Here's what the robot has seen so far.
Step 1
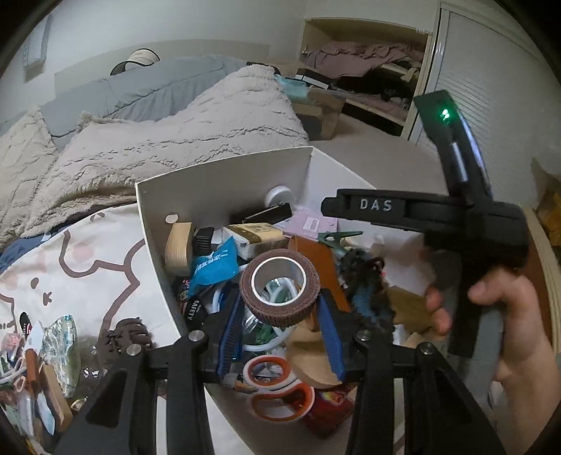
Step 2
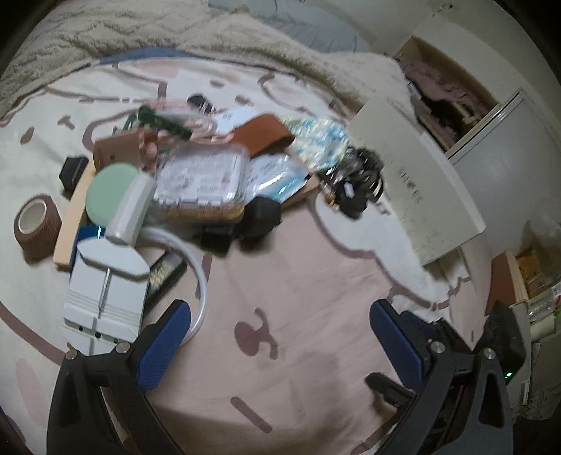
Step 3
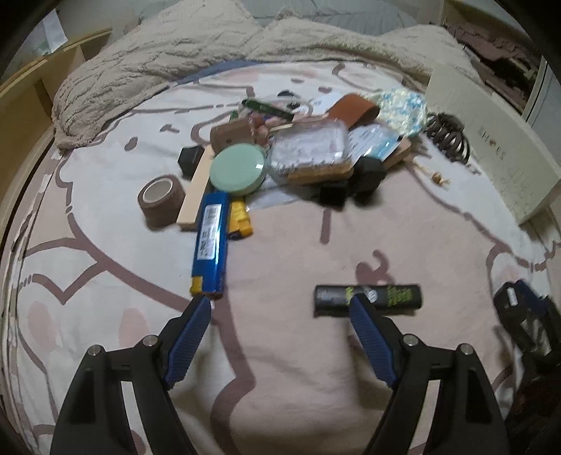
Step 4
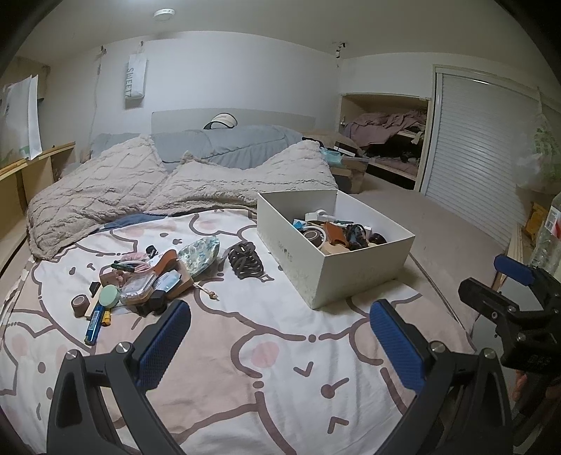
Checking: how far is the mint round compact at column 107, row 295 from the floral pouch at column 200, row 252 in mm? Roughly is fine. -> About 217 mm.
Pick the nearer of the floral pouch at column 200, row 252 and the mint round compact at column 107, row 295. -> The mint round compact.
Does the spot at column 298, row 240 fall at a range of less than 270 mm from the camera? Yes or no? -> No.
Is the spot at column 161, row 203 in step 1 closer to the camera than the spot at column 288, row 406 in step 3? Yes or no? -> No.
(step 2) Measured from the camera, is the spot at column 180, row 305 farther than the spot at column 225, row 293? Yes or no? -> No.
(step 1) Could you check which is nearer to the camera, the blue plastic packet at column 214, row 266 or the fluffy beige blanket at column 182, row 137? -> The blue plastic packet.
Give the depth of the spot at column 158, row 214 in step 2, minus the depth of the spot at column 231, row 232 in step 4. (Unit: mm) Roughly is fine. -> -436 mm.
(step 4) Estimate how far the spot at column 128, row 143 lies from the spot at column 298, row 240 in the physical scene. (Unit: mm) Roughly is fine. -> About 856 mm.
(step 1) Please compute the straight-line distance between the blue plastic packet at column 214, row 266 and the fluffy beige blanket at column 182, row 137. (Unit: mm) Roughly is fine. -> About 282 mm.
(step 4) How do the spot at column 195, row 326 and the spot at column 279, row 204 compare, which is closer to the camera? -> The spot at column 195, row 326.
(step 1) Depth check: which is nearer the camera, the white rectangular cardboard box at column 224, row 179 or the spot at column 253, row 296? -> The spot at column 253, row 296.
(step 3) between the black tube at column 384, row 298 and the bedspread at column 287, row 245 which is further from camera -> The bedspread.
